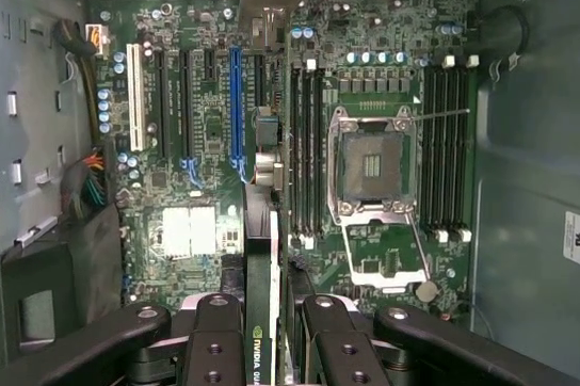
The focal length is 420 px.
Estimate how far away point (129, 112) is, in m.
0.34
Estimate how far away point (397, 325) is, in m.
0.09
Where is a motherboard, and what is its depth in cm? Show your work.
Position in the image: (374, 71)
Edges: (103, 134), (473, 140)
Span in pixels = √((473 − 103)² + (140 − 134)²) = 370 px
Actual span ≈ 31.5 cm
Distance = focal length × actual span ÷ span in pixels = 420 × 31.5 ÷ 370 = 35.8 cm
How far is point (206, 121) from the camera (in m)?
0.35
